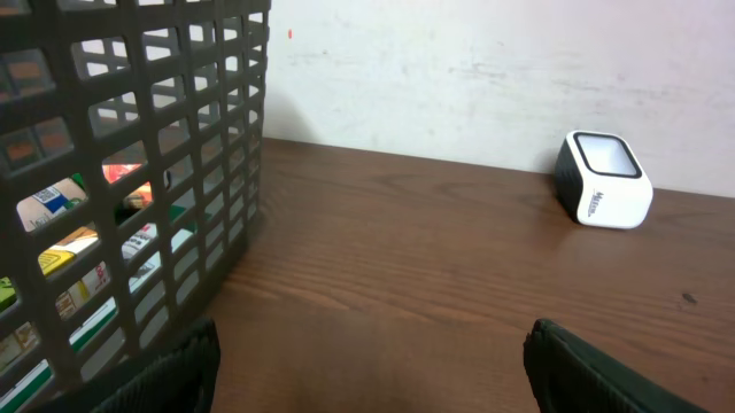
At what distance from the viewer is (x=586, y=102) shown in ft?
1.760

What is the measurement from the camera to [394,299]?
0.337m

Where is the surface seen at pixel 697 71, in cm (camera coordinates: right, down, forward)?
(44.0, -18.3, 49.7)

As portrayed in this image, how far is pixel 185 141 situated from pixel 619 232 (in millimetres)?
499

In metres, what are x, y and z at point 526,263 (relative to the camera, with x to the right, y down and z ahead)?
(0.167, 0.060, 0.398)

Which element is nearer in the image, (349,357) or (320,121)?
(349,357)

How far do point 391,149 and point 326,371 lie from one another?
41.0 cm

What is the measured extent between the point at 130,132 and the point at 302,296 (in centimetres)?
20.5

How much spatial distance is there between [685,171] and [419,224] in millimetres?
446

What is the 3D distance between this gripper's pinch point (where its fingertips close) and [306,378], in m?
0.196

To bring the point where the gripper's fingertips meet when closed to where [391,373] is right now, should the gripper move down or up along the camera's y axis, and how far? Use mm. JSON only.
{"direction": "down", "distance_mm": 88}

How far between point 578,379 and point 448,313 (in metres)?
0.263

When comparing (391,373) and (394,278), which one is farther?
(394,278)

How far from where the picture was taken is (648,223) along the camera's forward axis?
1.624ft

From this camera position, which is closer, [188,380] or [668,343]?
[188,380]

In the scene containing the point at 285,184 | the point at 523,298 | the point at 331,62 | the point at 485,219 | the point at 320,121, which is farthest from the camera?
the point at 320,121

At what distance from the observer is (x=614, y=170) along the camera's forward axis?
1.531ft

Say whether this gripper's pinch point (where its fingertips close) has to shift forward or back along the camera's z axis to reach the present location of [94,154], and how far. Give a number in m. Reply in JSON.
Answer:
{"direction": "forward", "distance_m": 0.053}

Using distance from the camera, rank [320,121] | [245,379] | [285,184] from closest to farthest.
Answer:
[245,379], [285,184], [320,121]

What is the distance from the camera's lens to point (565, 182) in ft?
1.674

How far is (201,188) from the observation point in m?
0.253

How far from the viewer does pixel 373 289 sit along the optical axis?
0.346m

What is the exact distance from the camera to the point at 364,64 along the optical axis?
55.3cm

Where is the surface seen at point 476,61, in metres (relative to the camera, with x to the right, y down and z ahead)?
(0.150, -0.208, 0.529)

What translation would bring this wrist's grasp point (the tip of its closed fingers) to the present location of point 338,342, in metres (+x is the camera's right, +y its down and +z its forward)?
(-0.024, 0.072, 0.197)

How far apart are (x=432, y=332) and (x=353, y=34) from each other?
0.424 metres

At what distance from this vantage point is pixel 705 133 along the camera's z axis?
534 millimetres
